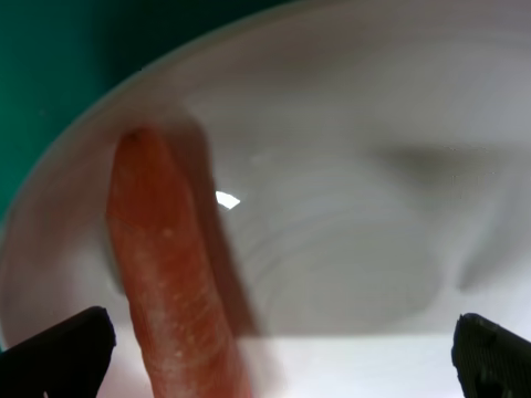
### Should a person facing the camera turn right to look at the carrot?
Yes.

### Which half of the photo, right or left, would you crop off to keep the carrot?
Right.

